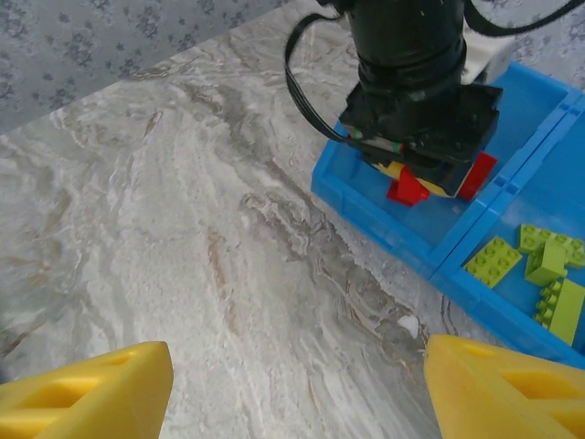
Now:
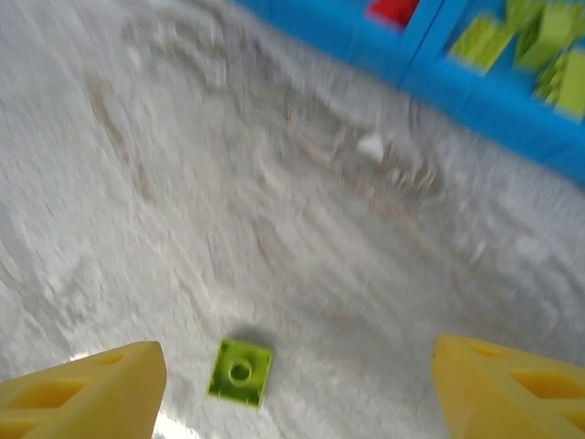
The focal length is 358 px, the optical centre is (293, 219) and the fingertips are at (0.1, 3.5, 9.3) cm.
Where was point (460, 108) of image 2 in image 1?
[472, 309]
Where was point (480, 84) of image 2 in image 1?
[488, 294]
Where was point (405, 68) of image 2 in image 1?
[433, 271]
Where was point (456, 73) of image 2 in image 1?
[471, 282]
